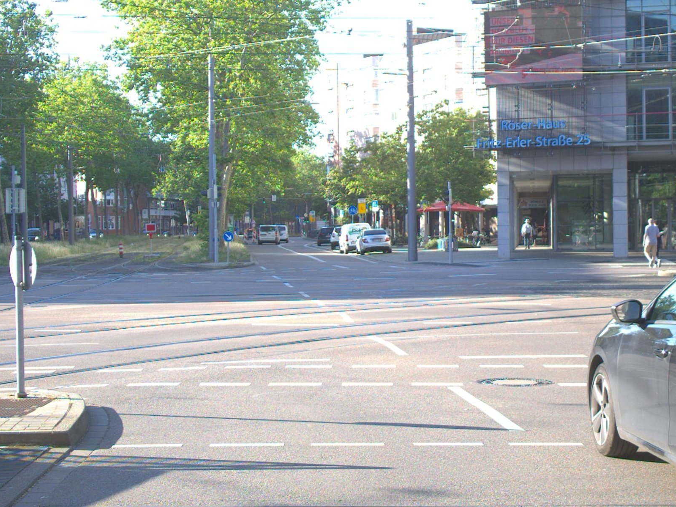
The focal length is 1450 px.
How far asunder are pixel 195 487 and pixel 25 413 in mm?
3020

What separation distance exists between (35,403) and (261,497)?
4127mm

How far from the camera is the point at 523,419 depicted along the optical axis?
1169 cm

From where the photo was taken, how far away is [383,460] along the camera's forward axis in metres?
9.59

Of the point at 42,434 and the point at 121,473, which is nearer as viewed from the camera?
the point at 121,473

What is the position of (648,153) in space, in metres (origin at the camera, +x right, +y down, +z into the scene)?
(13.45, -4.30, 62.56)

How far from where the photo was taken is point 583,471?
30.1ft

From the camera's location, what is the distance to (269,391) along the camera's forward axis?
1376 centimetres

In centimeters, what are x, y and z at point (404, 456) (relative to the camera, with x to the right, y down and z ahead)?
(45, 137, 982)

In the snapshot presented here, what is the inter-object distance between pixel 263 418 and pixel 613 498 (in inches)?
164

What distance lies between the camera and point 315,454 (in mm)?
9879

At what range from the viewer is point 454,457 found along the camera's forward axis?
9889 mm

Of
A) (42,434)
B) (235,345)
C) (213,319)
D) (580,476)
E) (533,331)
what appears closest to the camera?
(580,476)

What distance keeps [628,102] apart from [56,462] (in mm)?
55412

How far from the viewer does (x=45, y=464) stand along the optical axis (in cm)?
946

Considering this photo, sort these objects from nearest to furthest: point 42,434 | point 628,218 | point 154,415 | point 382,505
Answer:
point 382,505, point 42,434, point 154,415, point 628,218

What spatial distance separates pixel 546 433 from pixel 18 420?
13.0 ft

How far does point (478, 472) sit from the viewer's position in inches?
358

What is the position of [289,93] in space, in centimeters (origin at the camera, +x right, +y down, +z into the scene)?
(-261, -850, 7717)

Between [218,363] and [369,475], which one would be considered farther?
[218,363]

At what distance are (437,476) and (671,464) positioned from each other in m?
1.44

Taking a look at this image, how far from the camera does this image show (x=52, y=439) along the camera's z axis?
33.3 ft

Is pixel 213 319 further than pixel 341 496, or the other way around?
pixel 213 319
